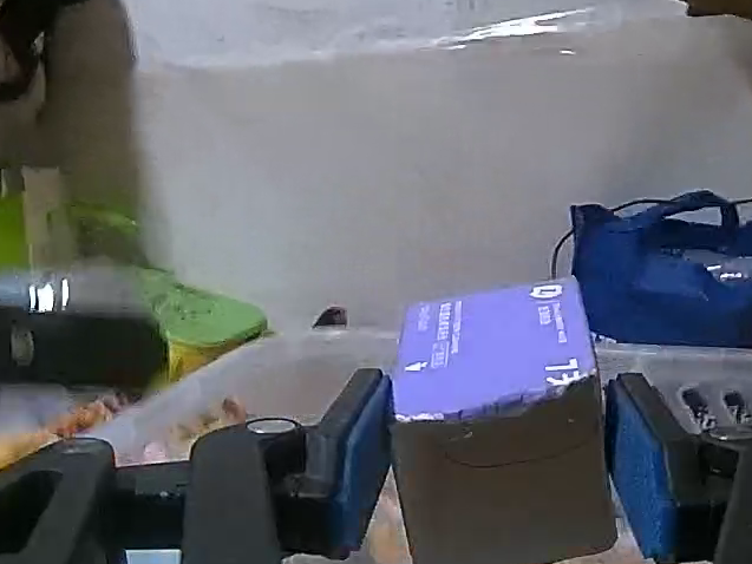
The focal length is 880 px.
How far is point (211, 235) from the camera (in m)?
1.250
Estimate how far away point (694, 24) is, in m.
1.002
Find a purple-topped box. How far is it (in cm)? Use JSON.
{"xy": [499, 463], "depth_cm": 12.7}
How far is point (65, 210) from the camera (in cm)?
122.7
